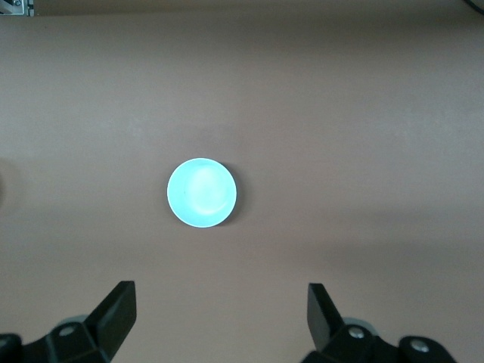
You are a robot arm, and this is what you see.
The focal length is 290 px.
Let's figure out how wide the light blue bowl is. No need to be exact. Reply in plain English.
The light blue bowl is approximately 12 cm in width.
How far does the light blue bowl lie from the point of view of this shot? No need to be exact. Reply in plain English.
The distance from the camera to the light blue bowl comes out to 54 cm.
